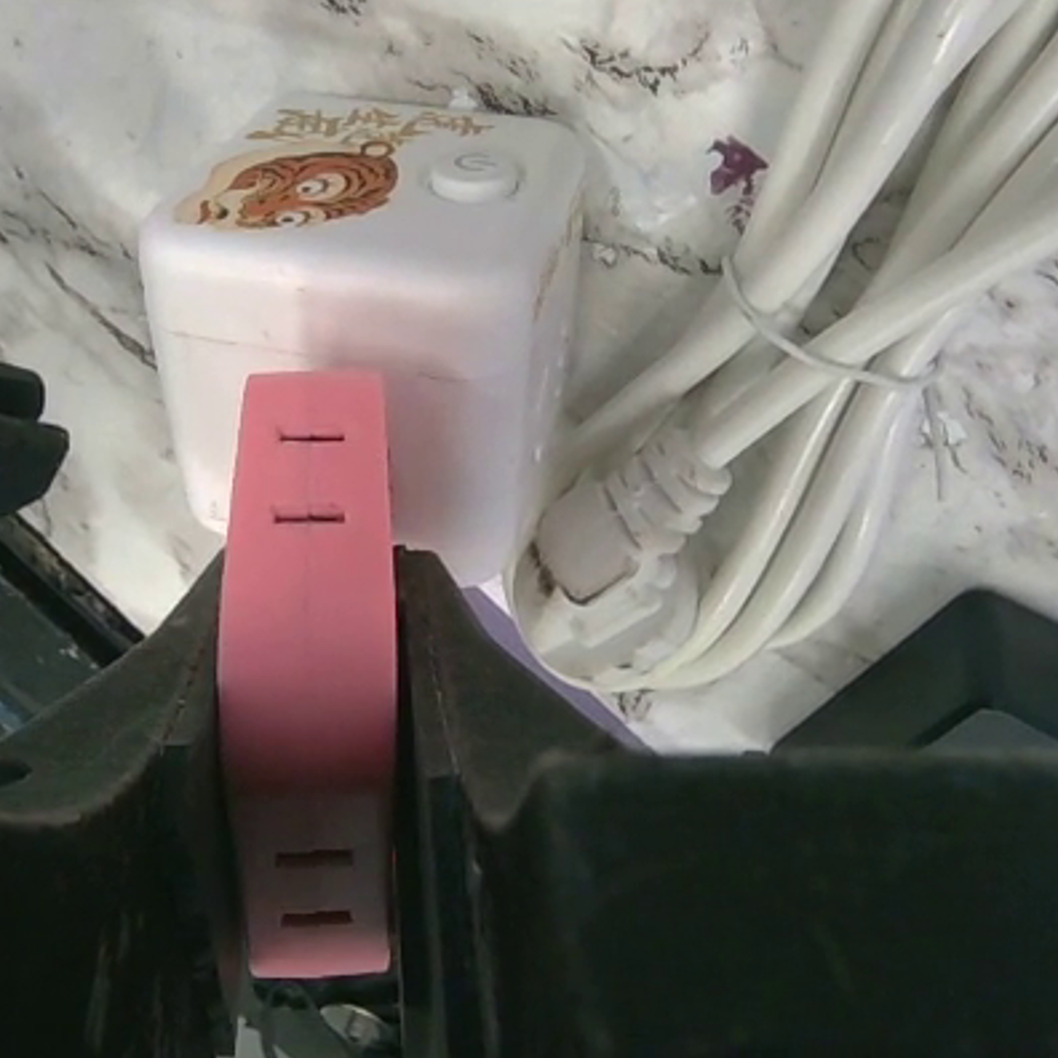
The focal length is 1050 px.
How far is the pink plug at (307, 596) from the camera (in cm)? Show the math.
Physical span ~ 7.0 cm
Edge pixels: (307, 372), (307, 976)
Span in pixels = 976 - 372 = 604 px
Depth = focal length * physical span / span in pixels = 1050 * 7.0 / 604 = 12.2 cm
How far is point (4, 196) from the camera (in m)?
0.221
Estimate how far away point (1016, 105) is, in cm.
13.7
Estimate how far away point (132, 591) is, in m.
0.295
